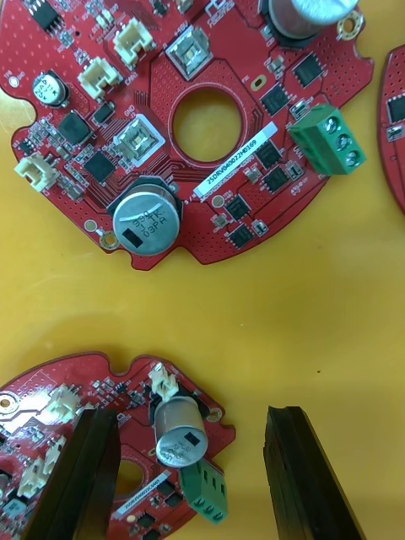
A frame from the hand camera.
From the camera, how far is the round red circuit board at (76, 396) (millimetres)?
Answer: 110 mm from the camera.
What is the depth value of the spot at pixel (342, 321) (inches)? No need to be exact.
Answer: Somewhere near 4 in.
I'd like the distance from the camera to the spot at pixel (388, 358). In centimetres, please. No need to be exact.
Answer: About 12 cm.
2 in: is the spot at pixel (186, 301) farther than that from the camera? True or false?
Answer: True.
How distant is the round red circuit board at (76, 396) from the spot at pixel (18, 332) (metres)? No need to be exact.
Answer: 0.03 m or so.
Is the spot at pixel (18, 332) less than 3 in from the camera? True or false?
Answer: False.
